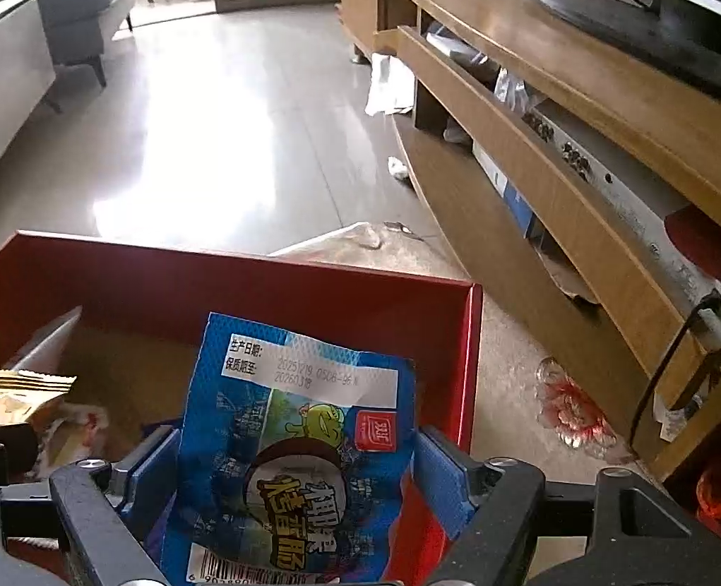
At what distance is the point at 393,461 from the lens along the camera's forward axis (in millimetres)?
128

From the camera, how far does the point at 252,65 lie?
1502 millimetres

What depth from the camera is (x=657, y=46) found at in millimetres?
445

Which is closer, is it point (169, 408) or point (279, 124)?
point (169, 408)

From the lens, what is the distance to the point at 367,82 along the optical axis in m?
1.376

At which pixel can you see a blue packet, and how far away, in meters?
(295, 447), 0.122 meters

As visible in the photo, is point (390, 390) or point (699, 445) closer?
point (390, 390)

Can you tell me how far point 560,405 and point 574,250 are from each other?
0.159 meters

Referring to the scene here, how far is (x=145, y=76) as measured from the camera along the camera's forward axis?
1.483 meters

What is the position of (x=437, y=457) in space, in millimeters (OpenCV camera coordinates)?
(18, 37, 114)

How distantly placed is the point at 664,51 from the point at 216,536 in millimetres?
565

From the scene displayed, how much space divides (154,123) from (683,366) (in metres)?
1.241

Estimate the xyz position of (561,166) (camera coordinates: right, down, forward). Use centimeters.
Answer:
(16.5, -10.3, 39.9)

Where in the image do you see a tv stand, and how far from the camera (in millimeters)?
[666,152], 270 millimeters

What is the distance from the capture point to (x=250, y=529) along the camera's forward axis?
11.5cm

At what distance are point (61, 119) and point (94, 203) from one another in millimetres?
552

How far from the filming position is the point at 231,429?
120 mm

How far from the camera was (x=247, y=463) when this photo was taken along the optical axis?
4.69 inches
